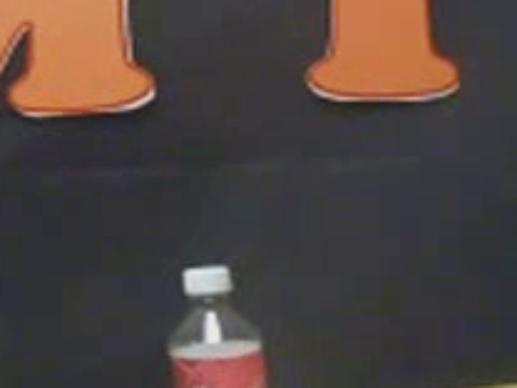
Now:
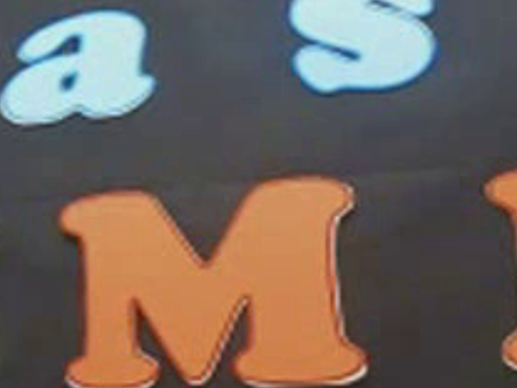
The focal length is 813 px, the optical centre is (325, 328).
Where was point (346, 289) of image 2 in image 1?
[137, 13]
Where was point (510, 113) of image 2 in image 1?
out of view
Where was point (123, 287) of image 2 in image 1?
out of view
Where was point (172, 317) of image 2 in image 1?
out of view
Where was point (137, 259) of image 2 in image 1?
out of view
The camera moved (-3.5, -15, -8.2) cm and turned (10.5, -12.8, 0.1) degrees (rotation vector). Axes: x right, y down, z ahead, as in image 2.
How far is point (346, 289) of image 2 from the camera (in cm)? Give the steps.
Match in image 1: (137, 13)
Lens distortion: too large to triangulate
Depth ≈ 87.3 cm
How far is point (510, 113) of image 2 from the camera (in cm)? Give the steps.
Match in image 1: out of view, so can't triangulate
Depth ≈ 87.6 cm
